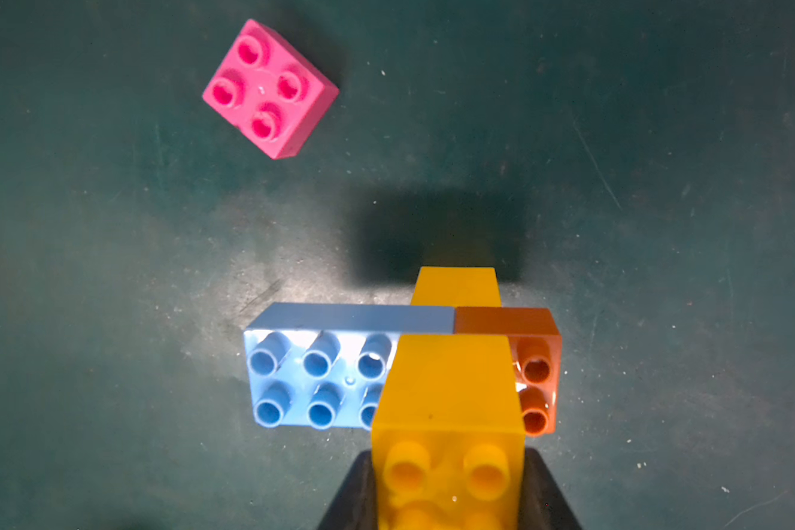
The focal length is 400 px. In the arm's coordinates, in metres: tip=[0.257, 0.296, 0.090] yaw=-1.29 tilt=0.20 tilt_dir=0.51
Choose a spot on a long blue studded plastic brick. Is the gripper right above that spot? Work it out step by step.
Long blue studded plastic brick: at (314, 378)
Going straight down, the gripper lands at: (439, 477)
Error right in the image ≈ -0.037 m
Error up in the image ≈ 0.009 m
Image right, in the arm's axes = (cos(yaw), sin(yaw)) = (cos(-1.29), sin(-1.29)) = (0.277, -0.961)
Image up, in the arm's axes = (-sin(yaw), cos(yaw)) = (0.961, 0.277)
Move = error right * image right + error up * image up = -0.037 * (0.277, -0.961) + 0.009 * (0.961, 0.277) = (-0.002, 0.038) m
Goal = tip + move = (0.257, 0.296) + (-0.002, 0.038) = (0.255, 0.334) m
Length of the move = sqrt((-0.002)^2 + 0.038^2) = 0.038 m
Lined up (within 0.02 m)? 0.038 >= 0.02, so no
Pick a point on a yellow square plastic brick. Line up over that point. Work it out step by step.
Yellow square plastic brick: at (450, 491)
Going straight down, the gripper lands at: (439, 477)
Error right in the image ≈ 0.003 m
Error up in the image ≈ 0.011 m (measured in the arm's xy plane; from this camera angle, the point appears below the landing spot)
Image right, in the arm's axes = (cos(yaw), sin(yaw)) = (cos(-1.29), sin(-1.29)) = (0.277, -0.961)
Image up, in the arm's axes = (-sin(yaw), cos(yaw)) = (0.961, 0.277)
Move = error right * image right + error up * image up = 0.003 * (0.277, -0.961) + 0.011 * (0.961, 0.277) = (0.011, 0.000) m
Goal = tip + move = (0.257, 0.296) + (0.011, 0.000) = (0.268, 0.296) m
Length of the move = sqrt(0.011^2 + 0.000^2) = 0.011 m
Lined up before moving (within 0.02 m)? 0.011 < 0.02, so yes
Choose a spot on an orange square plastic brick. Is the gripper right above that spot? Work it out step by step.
Orange square plastic brick: at (536, 373)
Going straight down, the gripper lands at: (439, 477)
Error right in the image ≈ 0.026 m
Error up in the image ≈ 0.011 m
Image right, in the arm's axes = (cos(yaw), sin(yaw)) = (cos(-1.29), sin(-1.29)) = (0.277, -0.961)
Image up, in the arm's axes = (-sin(yaw), cos(yaw)) = (0.961, 0.277)
Move = error right * image right + error up * image up = 0.026 * (0.277, -0.961) + 0.011 * (0.961, 0.277) = (0.018, -0.022) m
Goal = tip + move = (0.257, 0.296) + (0.018, -0.022) = (0.275, 0.274) m
Length of the move = sqrt(0.018^2 + (-0.022)^2) = 0.028 m
Lined up (within 0.02 m)? 0.028 >= 0.02, so no
